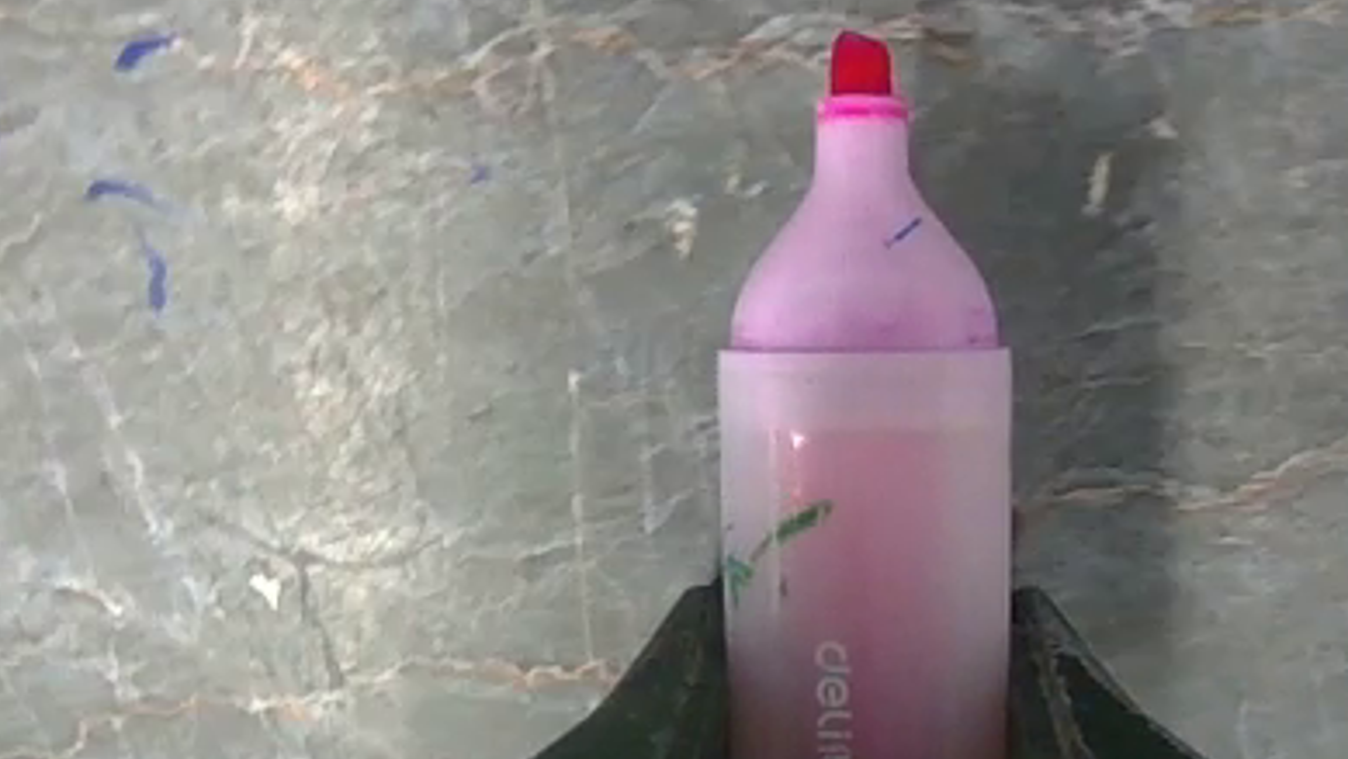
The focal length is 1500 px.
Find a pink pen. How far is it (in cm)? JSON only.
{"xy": [864, 480], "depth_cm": 12.5}
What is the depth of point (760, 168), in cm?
14.0
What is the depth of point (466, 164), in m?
0.140
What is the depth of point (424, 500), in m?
0.150
